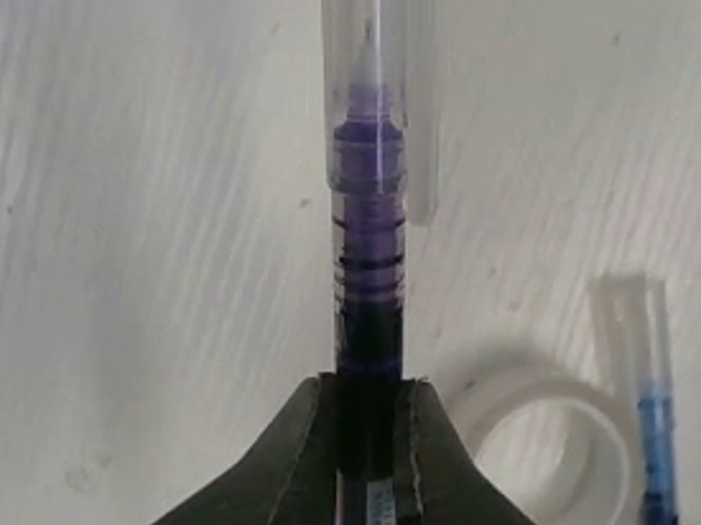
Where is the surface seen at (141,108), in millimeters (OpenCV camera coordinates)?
(-47, -35, 231)

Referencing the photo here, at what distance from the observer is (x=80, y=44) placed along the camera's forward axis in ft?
0.746

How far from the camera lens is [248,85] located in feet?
0.766

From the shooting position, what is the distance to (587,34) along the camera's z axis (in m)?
0.243

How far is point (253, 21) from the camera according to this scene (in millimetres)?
232

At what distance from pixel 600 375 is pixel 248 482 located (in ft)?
0.563

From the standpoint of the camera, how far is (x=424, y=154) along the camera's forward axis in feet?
0.790

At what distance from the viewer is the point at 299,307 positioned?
0.796ft

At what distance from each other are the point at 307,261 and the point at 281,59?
47 millimetres

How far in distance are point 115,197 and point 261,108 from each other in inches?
1.54

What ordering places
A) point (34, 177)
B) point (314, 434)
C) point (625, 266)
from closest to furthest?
point (314, 434) → point (34, 177) → point (625, 266)

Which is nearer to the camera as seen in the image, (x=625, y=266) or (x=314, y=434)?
(x=314, y=434)

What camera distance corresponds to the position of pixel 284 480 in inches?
4.06

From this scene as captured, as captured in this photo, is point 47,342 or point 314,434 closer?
point 314,434

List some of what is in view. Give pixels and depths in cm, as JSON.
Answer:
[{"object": "purple pen", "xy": [368, 261], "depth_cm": 13.1}]

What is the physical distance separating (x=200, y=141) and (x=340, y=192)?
0.111 meters

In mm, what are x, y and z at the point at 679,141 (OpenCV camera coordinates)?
(84, -31, 250)

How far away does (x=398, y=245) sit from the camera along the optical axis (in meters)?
0.133
